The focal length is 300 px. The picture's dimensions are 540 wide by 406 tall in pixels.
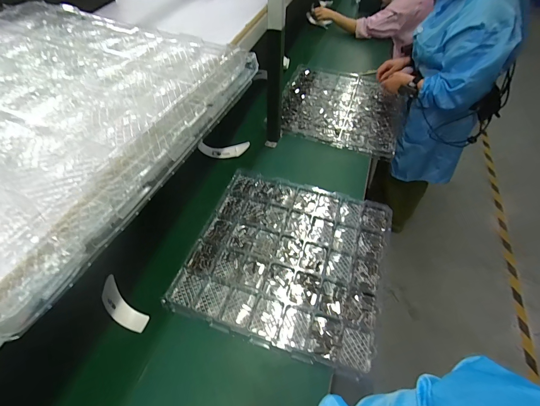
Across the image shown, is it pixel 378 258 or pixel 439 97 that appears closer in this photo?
pixel 378 258

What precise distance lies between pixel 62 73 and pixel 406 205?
151.7 centimetres

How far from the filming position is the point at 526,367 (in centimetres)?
132.9

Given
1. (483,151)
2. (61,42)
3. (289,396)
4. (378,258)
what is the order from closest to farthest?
(61,42) → (289,396) → (378,258) → (483,151)

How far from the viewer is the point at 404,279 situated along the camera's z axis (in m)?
1.553

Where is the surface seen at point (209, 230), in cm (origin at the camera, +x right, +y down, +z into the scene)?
(-17.5, 8.0, 86.0)

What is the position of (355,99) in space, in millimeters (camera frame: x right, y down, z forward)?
(375, -455, 1307)

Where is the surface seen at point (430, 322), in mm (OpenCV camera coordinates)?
(790, 588, 1464)

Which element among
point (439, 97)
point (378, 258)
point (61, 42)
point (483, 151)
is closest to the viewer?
point (61, 42)

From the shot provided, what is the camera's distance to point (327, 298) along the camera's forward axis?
74.0 cm

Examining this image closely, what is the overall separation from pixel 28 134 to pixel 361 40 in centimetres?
176.2

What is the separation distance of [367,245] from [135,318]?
63.1cm

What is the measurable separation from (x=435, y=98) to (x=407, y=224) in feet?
2.693

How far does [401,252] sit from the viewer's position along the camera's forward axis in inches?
62.87

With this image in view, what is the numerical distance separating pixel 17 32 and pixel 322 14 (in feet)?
5.354

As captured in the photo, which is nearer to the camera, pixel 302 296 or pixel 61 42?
pixel 61 42

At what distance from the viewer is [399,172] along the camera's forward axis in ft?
4.496

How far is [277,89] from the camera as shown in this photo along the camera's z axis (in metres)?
0.956

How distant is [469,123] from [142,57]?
1174mm

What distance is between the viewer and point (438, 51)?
3.252ft

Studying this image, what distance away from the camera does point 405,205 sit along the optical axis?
155.7 centimetres

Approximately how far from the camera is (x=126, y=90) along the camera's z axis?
17.84 inches
